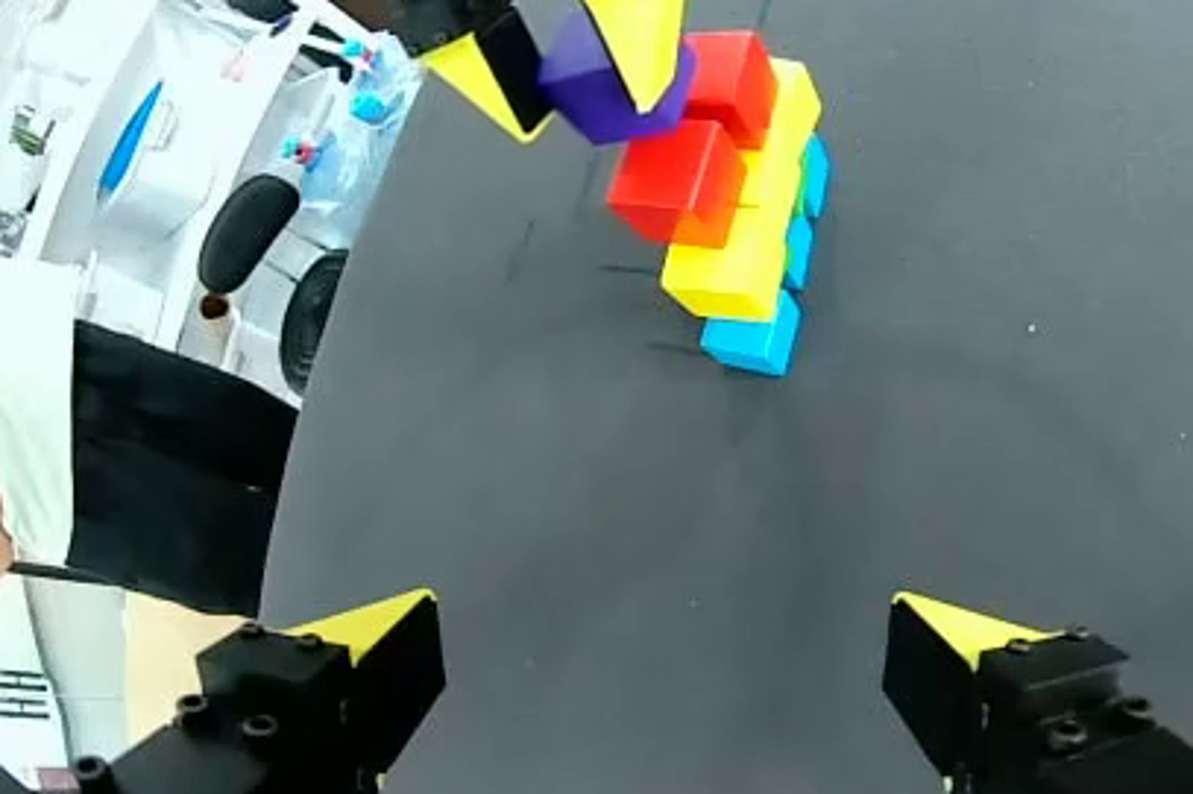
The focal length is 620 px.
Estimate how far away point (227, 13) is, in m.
1.23
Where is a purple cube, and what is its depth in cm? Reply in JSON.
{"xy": [581, 83], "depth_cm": 14.7}
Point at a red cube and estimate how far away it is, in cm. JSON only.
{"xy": [678, 180], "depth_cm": 17.1}
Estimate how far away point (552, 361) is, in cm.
32.3
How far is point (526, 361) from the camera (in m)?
0.33
